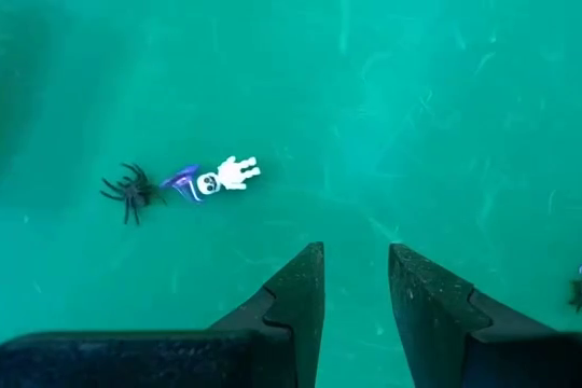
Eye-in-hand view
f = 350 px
[request] Seen from the camera, does reaching the white skeleton at (x=229, y=176) from its left put the hand between the spider at (x=129, y=193) and the white skeleton at (x=229, y=176)?
[reply] yes
[request] Suppose the picture is reflected across a vertical line. Would the white skeleton at (x=229, y=176) then sit to the left or right of the spider at (x=129, y=193)?
[reply] left
